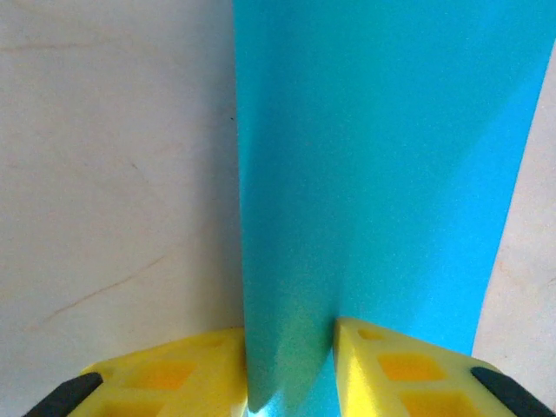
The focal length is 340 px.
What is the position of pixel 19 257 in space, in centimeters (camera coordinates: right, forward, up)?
(-4.7, 6.1, -0.9)

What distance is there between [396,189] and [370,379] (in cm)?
4.4

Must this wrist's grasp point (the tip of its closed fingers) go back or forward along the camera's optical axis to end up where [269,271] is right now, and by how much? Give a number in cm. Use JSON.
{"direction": "back", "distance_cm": 1.8}

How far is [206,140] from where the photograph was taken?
66mm

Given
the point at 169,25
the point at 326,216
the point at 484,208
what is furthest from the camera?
the point at 484,208

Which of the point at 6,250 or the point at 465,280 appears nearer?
the point at 6,250

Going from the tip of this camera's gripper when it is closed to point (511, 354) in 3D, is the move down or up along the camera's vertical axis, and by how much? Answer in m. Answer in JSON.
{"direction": "down", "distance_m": 0.028}

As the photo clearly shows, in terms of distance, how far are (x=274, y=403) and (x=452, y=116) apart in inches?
3.41

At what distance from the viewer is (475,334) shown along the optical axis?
12.9 centimetres

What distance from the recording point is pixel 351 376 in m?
0.072

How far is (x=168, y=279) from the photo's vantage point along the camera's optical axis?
0.074 meters

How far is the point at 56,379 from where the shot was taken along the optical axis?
0.238 ft

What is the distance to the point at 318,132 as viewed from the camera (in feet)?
0.227

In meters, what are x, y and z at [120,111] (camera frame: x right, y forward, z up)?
(-0.027, 0.059, 0.017)

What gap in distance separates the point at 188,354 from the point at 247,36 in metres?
0.063

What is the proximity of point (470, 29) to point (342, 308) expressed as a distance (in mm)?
74

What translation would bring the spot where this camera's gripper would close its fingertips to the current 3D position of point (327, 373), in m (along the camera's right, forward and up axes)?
(0.012, 0.002, -0.012)

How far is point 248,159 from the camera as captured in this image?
2.57 inches

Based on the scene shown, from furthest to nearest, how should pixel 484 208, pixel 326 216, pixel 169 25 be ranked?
pixel 484 208, pixel 326 216, pixel 169 25

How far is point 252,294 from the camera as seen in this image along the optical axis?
76mm

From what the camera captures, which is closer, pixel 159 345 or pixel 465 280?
pixel 159 345

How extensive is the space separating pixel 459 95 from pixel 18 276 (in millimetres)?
102

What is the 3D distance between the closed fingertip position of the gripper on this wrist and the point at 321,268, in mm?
25

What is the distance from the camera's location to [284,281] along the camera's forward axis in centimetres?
7.8

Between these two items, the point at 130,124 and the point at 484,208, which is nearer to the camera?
the point at 130,124

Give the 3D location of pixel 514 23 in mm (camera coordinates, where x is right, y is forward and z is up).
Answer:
(57, 81, 45)

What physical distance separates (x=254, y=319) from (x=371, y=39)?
64 millimetres
